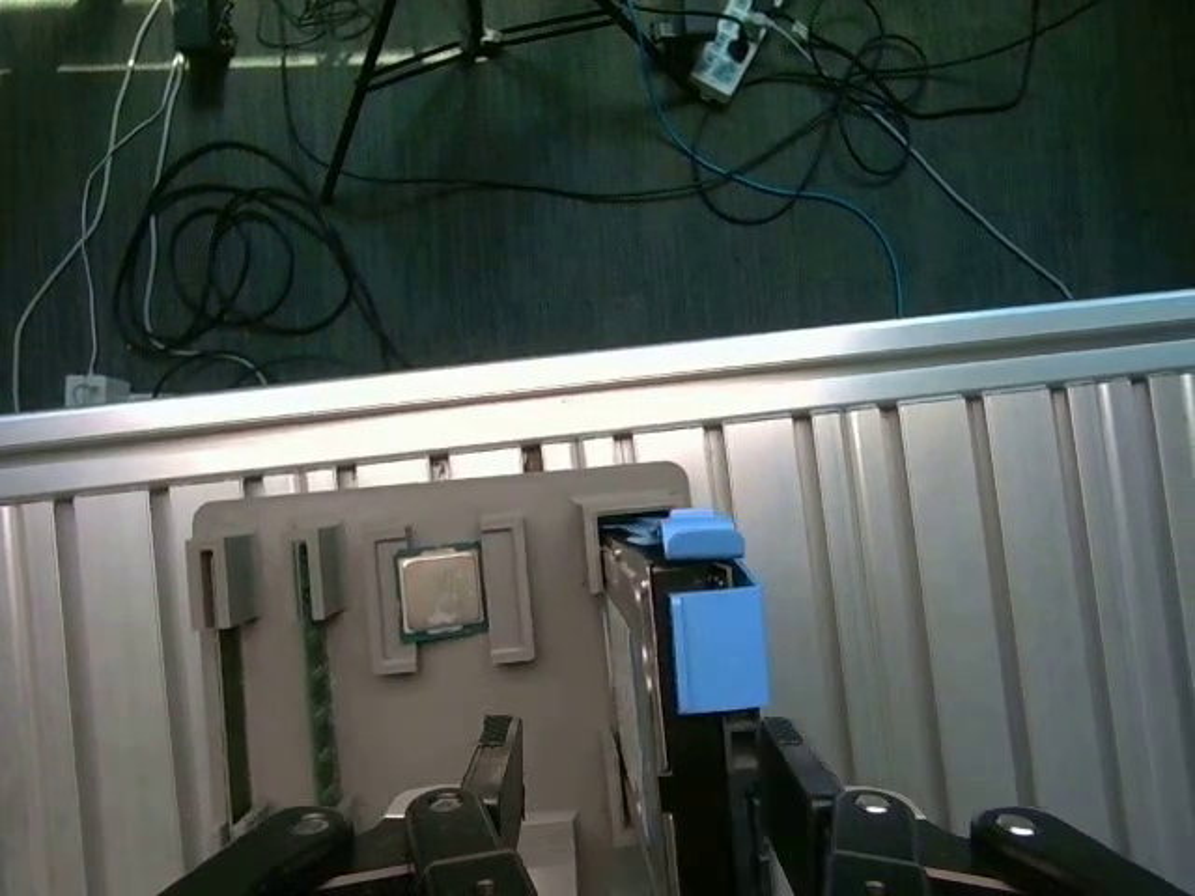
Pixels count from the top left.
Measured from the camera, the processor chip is 0.297 meters away.
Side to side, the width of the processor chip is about 0.032 meters.
